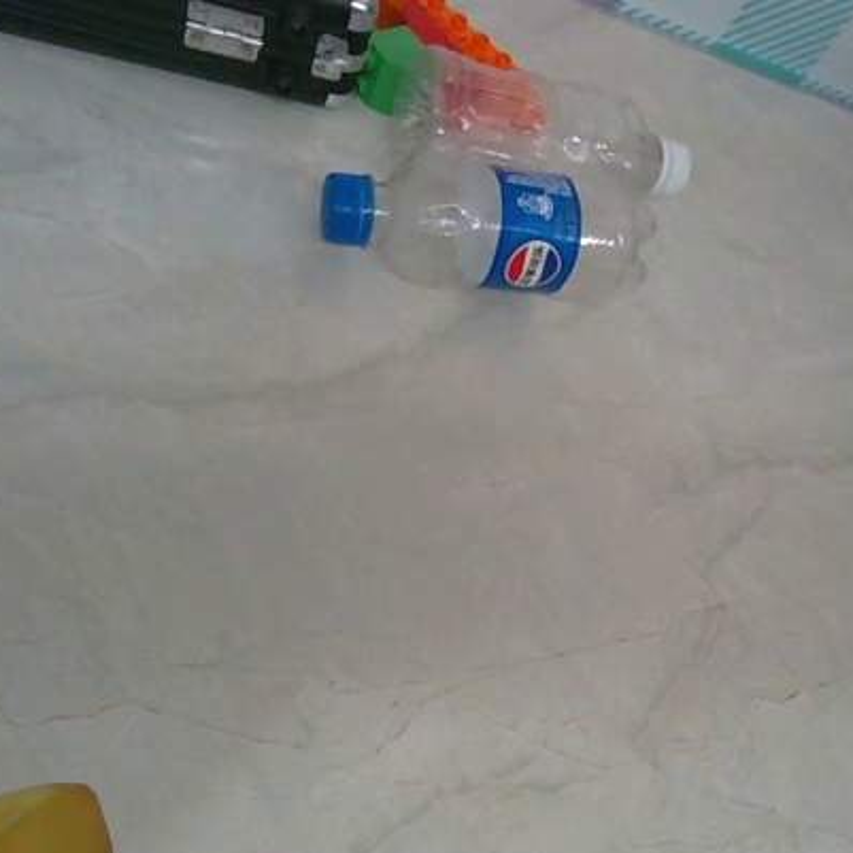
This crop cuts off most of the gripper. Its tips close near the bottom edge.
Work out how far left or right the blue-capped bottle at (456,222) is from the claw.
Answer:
left by 2.7 centimeters
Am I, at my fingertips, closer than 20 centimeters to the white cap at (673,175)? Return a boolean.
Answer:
false
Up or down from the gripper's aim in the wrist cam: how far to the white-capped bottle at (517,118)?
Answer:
up by 6.8 centimeters
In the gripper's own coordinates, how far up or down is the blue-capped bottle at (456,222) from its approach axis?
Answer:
up by 2.6 centimeters
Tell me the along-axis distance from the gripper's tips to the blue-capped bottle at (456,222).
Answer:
31.8 centimeters
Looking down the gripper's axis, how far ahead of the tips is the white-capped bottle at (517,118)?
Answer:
38.7 centimeters
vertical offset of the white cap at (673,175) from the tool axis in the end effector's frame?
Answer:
up by 3.8 centimeters
